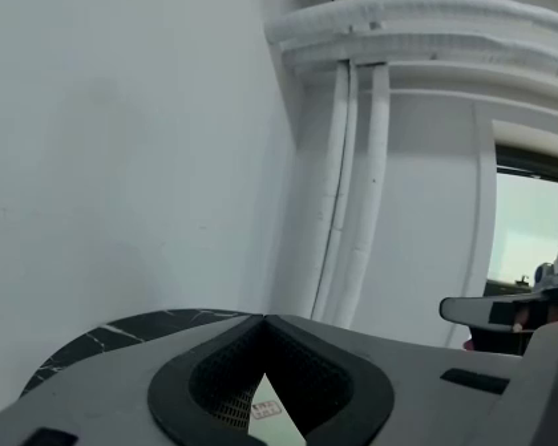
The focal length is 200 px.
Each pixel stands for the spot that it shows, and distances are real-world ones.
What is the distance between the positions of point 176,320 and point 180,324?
0.071 feet

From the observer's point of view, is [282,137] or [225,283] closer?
[225,283]

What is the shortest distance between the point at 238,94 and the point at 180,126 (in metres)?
0.31

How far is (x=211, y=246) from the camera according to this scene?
70.9cm

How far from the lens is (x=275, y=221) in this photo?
1096 mm

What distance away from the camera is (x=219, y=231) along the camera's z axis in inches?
28.92

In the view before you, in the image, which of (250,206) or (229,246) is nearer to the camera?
(229,246)

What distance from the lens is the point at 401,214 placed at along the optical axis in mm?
941

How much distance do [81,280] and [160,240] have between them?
23.6 centimetres

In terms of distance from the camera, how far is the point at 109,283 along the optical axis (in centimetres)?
39.7

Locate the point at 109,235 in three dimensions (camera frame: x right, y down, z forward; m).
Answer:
(-0.410, 0.033, 0.390)

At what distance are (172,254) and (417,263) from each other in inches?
42.36

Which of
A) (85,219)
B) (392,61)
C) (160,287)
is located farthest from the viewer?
(392,61)

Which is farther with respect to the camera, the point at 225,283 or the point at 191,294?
the point at 225,283

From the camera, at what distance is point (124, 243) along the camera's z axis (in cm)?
42.6

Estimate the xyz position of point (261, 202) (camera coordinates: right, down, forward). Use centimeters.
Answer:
(-8.4, -9.8, 94.3)

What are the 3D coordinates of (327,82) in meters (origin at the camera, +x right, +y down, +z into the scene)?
(0.318, -0.863, 1.087)

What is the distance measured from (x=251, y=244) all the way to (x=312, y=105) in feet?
3.04

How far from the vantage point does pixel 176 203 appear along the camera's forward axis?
1.803 ft

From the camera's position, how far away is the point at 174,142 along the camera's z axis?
50.6 centimetres

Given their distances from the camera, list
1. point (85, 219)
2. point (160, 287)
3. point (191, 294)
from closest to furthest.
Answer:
point (85, 219), point (160, 287), point (191, 294)

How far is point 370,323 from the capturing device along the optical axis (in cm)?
97.8

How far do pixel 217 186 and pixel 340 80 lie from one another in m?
0.81
